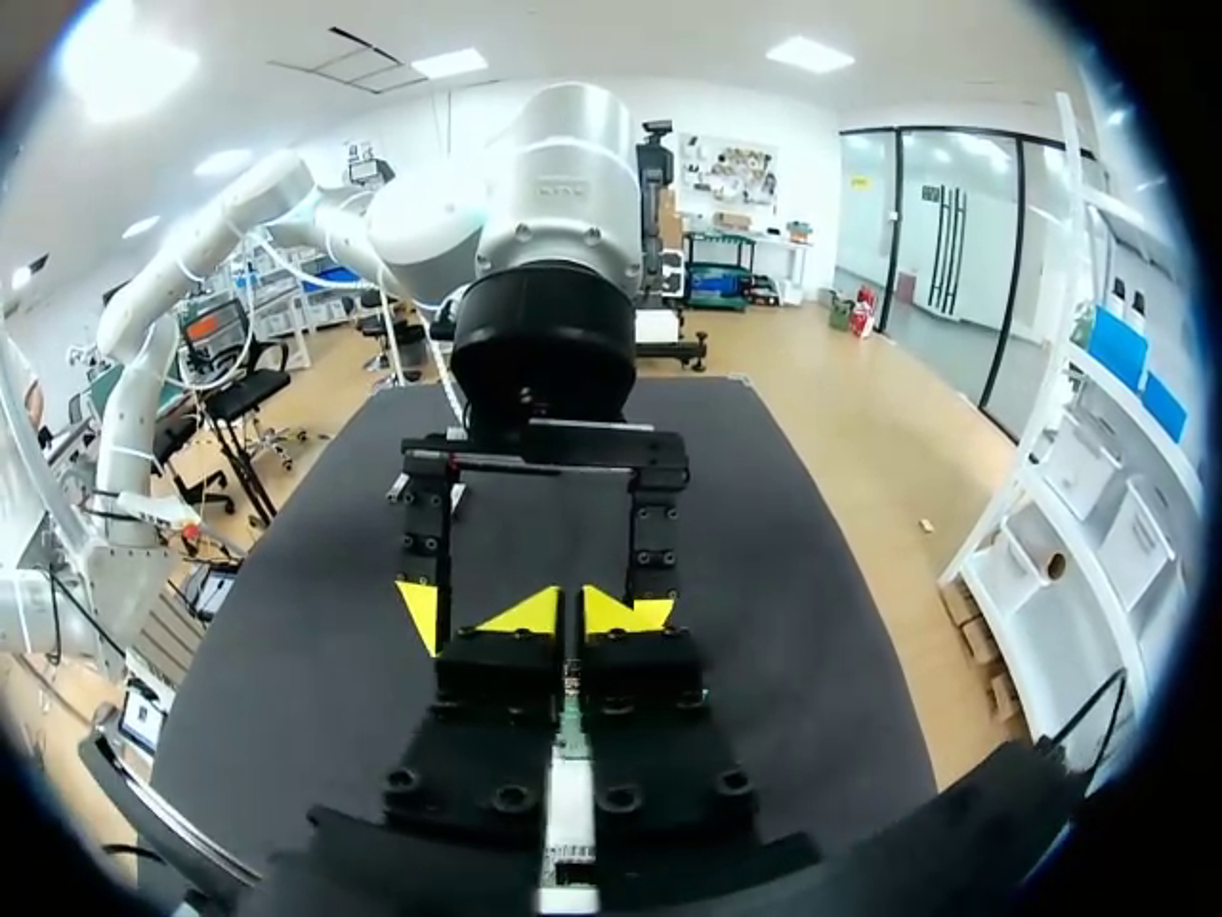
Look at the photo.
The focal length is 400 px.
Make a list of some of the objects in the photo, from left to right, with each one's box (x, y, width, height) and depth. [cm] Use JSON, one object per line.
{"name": "cardboard box", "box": [659, 187, 25, 63], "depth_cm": 290.3}
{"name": "white storage bin", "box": [781, 281, 23, 25], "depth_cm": 362.5}

